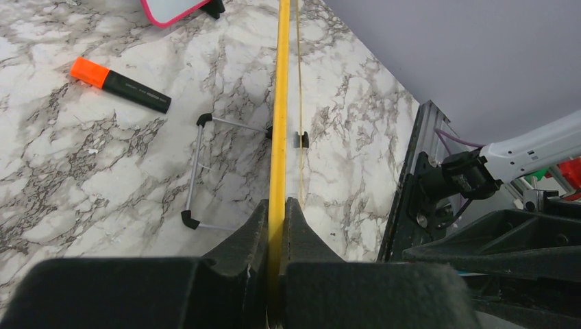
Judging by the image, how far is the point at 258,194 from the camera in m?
0.408

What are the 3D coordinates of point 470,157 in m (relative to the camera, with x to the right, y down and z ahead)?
(0.314, -0.019, 0.523)

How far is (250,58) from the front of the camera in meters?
0.503

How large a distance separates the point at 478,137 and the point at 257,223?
908mm

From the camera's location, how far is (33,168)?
0.280 m

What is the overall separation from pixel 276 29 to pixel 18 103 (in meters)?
0.425

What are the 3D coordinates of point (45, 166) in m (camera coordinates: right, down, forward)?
(-0.242, -0.002, 0.285)

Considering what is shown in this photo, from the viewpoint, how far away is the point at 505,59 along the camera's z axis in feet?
2.231

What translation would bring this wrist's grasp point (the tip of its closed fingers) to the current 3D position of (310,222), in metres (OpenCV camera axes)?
(0.032, 0.061, 0.288)

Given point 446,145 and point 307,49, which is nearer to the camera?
point 307,49

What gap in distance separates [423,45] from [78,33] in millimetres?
712

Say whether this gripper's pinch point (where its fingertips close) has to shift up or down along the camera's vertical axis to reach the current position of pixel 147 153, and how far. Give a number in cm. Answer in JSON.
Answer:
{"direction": "up", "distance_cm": 3.5}

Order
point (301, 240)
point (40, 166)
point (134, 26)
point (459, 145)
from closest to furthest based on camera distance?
point (301, 240), point (40, 166), point (134, 26), point (459, 145)

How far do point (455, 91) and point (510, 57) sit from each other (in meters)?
0.135

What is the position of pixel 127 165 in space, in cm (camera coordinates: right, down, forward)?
(-18.5, -0.3, 32.8)

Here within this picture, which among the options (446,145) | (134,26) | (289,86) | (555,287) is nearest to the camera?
(555,287)

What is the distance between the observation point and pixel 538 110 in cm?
72.3

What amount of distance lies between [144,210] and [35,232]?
0.296 ft

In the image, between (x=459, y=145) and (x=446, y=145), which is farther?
(x=459, y=145)

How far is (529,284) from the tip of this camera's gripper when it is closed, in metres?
0.144

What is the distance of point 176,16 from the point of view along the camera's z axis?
416 millimetres

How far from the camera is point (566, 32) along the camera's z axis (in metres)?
0.606

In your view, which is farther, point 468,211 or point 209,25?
point 468,211

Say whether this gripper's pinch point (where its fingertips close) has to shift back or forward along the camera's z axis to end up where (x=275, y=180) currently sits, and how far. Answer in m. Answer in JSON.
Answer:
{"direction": "back", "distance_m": 0.028}

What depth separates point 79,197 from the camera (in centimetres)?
29.1

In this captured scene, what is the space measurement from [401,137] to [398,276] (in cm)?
68.9

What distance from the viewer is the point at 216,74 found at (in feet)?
1.470
